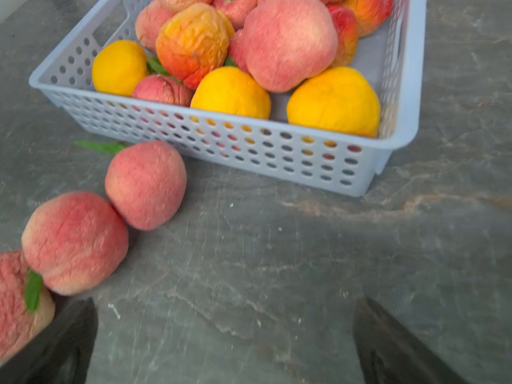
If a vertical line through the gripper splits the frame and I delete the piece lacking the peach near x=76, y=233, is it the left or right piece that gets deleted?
right
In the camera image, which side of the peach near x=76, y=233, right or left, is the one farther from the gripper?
left
